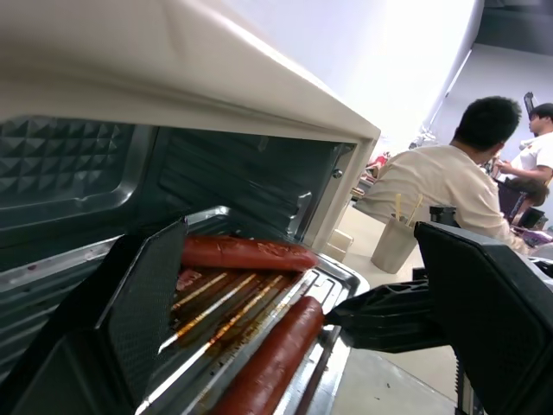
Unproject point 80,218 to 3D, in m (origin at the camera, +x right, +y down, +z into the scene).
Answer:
(-0.159, 0.008, 0.275)

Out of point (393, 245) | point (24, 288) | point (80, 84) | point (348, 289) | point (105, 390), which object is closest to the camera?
point (80, 84)

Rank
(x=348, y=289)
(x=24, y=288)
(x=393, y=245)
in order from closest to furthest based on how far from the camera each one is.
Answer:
(x=24, y=288)
(x=348, y=289)
(x=393, y=245)

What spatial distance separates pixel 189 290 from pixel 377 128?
0.18m

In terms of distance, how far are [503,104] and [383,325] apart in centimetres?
105.4

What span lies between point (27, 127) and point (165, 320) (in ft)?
0.71

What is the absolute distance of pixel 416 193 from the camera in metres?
0.97

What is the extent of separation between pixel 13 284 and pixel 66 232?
0.323 feet

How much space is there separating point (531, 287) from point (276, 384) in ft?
0.38

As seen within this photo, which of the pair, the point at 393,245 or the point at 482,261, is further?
the point at 393,245

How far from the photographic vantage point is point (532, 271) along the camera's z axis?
6.6cm

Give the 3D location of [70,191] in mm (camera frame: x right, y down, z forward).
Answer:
(-165, -14, 272)

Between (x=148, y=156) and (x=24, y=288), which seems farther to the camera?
(x=148, y=156)

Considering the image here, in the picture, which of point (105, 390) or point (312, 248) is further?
point (312, 248)

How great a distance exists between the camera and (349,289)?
0.28 metres

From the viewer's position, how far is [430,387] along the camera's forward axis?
0.30 meters

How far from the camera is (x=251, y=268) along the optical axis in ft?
0.80

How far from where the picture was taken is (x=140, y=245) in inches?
2.85

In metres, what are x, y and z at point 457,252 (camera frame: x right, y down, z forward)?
(0.042, 0.010, 0.078)

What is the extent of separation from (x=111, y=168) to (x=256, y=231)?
0.468 ft

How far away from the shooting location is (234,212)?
12.92 inches

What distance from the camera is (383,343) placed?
0.19 m

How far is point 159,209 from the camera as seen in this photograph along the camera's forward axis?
337mm
